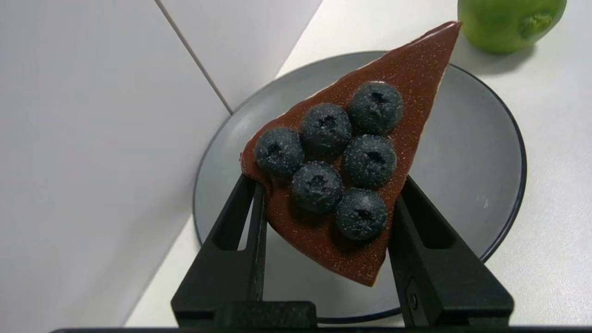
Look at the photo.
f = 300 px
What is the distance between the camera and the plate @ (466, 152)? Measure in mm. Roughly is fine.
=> 194 mm
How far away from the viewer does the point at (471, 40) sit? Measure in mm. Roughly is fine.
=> 244 mm
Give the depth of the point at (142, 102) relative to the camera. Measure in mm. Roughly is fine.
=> 200 mm
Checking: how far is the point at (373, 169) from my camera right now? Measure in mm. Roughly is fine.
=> 88 mm
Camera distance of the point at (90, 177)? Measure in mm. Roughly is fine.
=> 179 mm
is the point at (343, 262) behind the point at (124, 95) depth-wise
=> no
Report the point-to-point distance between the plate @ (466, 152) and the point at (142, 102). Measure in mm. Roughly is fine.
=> 218 mm
